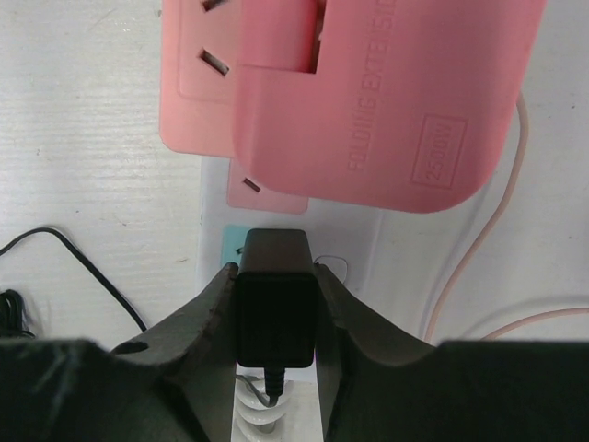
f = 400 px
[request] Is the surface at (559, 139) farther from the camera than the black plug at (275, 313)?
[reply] yes
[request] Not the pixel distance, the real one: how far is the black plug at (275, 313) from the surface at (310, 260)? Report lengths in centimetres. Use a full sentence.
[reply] The black plug at (275, 313) and the surface at (310, 260) are 2.4 centimetres apart.
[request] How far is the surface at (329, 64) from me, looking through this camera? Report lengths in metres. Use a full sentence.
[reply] From the viewpoint of this photo, the surface at (329, 64) is 0.090 metres away.
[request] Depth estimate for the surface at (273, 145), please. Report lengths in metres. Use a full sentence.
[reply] Seen from the camera, the surface at (273, 145) lies at a depth of 0.098 metres.
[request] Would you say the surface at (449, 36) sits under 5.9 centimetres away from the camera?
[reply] no
